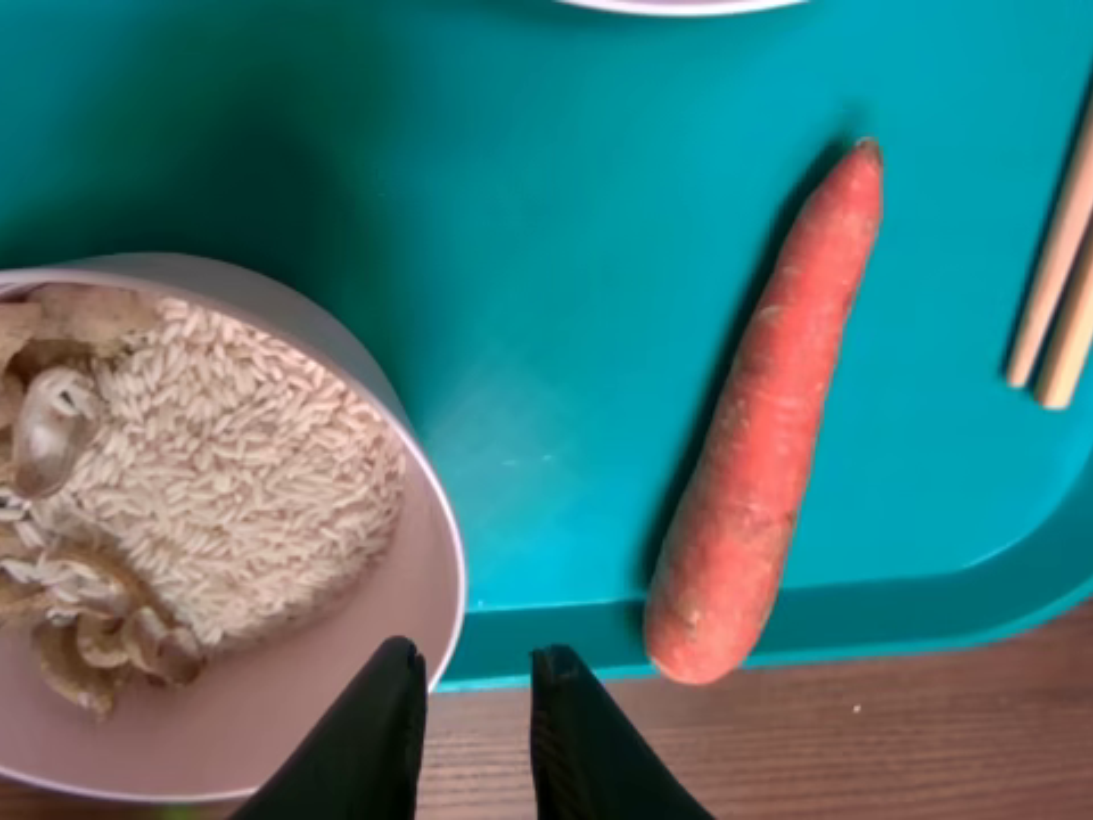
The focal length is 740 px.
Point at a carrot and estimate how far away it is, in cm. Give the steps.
Location: (722, 554)
Opposite edges: (685, 681), (851, 148)
Apparent size = √((851 − 685)² + (681 − 148)²) = 558 px
Physical size ≈ 12.5 cm
Distance = focal length × physical size ÷ apparent size = 740 × 12.5 ÷ 558 = 16.6 cm
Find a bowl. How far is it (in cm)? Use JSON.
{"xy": [192, 743], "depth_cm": 16.3}
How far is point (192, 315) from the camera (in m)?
0.142
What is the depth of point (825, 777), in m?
0.260
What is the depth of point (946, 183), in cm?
15.5
